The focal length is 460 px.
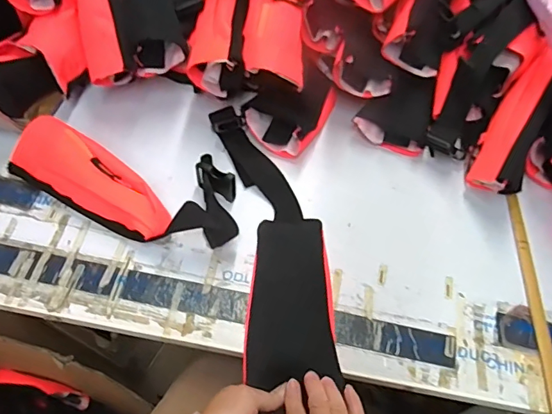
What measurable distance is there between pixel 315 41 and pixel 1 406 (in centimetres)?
87.9

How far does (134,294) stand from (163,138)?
0.831 feet

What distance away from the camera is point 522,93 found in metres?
0.610

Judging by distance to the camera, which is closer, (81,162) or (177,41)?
(81,162)

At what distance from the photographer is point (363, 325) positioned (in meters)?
0.530

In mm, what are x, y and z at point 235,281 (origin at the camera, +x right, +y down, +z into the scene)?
(-50, 91, 554)

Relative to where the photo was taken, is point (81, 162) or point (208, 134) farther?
point (208, 134)

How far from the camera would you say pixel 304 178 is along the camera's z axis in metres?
0.656

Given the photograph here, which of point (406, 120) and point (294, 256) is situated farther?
point (406, 120)

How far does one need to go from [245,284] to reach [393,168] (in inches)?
11.08

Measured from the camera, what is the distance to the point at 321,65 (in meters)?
0.710

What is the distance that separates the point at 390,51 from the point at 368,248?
10.70 inches

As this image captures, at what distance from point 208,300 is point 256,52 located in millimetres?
324

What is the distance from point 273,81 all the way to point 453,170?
28.7 centimetres

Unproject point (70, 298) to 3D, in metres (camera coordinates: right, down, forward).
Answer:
(-0.239, 0.108, 0.523)

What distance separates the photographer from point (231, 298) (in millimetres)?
537

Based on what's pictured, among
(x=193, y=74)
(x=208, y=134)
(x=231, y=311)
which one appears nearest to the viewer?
(x=231, y=311)

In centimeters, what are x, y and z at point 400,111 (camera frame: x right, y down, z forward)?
(17.6, -13.2, 67.9)

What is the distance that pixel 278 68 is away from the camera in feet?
2.060

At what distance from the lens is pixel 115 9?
0.620m

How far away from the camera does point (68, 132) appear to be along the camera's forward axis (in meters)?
0.597

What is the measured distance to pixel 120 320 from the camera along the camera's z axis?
516 millimetres

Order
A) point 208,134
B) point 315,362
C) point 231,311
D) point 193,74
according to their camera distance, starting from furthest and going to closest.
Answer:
point 208,134 > point 193,74 > point 231,311 > point 315,362
